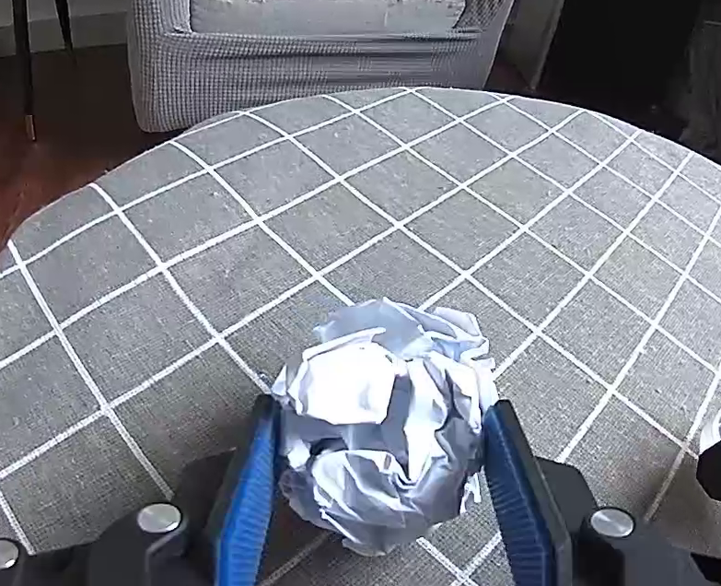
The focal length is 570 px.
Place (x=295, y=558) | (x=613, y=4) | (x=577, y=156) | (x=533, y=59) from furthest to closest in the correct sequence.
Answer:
(x=533, y=59) > (x=613, y=4) > (x=577, y=156) > (x=295, y=558)

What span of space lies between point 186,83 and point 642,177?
2.606 feet

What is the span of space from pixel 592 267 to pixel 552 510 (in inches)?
5.84

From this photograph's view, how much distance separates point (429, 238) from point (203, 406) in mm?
103

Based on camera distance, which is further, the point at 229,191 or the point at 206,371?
the point at 229,191

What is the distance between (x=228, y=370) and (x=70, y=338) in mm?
51

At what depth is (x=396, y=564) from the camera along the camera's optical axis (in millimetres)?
128

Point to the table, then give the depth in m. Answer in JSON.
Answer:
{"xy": [167, 286], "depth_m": 0.174}

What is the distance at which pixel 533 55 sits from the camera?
1395 mm

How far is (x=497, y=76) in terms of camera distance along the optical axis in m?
1.45

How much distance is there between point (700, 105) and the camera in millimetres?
1347

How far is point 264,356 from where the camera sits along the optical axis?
16.4 cm

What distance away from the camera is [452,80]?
1.01 meters

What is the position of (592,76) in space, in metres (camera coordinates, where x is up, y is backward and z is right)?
(0.596, -1.390, 0.639)

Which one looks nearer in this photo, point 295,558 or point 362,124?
point 295,558

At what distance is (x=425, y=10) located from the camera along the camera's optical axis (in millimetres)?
882

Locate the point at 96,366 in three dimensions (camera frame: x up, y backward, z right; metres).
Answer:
(-0.022, -0.152, -0.077)

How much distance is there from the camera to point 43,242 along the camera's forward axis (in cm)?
17.6

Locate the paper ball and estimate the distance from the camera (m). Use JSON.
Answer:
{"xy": [388, 424], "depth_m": 0.111}
